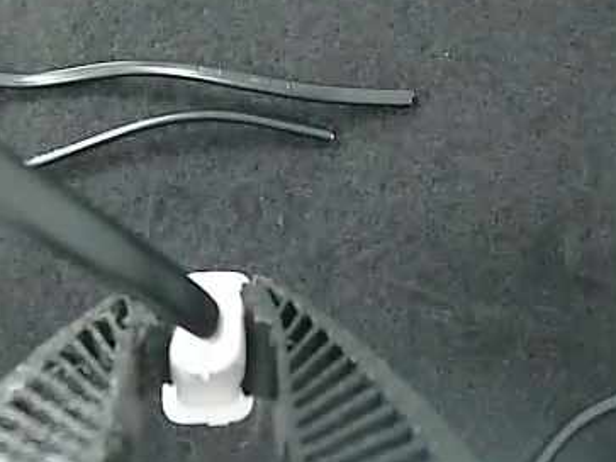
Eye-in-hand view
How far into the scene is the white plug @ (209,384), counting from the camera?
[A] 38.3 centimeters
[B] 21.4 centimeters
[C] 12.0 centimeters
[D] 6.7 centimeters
C
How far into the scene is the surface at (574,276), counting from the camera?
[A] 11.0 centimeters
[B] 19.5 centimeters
B
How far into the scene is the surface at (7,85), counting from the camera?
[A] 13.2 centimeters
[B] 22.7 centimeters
B
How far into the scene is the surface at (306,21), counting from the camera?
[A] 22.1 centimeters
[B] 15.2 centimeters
A
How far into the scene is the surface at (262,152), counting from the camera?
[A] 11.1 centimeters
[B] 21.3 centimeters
B
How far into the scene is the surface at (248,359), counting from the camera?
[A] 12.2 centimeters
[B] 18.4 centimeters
A
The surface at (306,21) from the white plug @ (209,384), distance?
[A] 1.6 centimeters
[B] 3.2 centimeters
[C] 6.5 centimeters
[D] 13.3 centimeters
D
